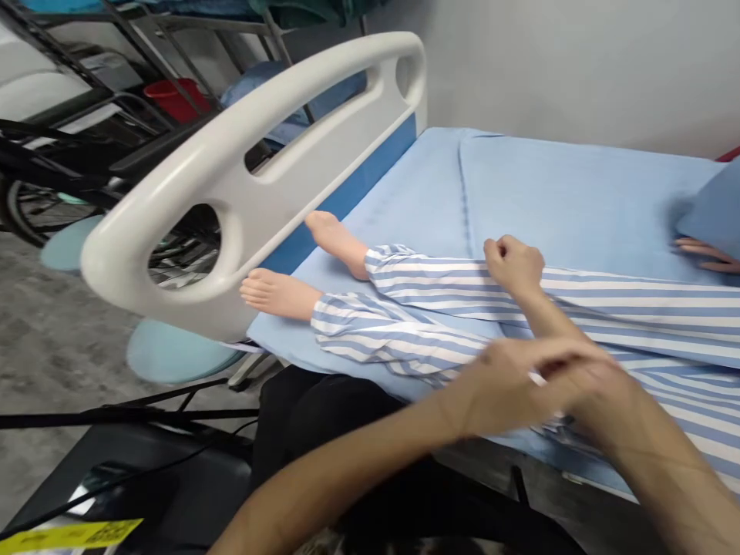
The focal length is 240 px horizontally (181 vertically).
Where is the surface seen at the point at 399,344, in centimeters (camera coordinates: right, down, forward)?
(4.1, 11.9, 32.1)

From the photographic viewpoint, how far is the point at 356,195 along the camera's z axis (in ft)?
1.846

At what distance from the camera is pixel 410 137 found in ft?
2.198

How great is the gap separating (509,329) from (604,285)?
0.534 feet

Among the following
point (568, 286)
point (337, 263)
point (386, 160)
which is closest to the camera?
point (568, 286)

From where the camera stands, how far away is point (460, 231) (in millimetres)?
487

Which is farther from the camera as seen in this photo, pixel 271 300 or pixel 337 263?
pixel 337 263

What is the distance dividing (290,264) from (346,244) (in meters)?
0.155

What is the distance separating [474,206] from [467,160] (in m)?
0.204

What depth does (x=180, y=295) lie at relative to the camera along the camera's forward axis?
35.5 centimetres

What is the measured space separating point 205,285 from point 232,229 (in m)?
0.110

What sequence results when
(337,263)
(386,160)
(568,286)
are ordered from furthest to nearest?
1. (386,160)
2. (337,263)
3. (568,286)

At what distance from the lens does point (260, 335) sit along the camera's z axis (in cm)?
45.1

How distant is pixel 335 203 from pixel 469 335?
0.423m

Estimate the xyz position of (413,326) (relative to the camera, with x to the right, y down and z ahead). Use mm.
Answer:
(64, 92, 336)

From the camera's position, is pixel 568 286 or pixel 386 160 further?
pixel 386 160

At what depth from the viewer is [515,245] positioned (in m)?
0.307

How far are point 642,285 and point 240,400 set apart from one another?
1174mm

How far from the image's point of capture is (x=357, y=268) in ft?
1.353

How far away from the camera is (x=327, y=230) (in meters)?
0.362

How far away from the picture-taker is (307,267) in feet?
1.648

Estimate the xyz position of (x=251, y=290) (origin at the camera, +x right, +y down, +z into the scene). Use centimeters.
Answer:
(-14.2, 2.0, 31.4)

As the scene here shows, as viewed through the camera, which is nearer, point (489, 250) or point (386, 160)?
point (489, 250)
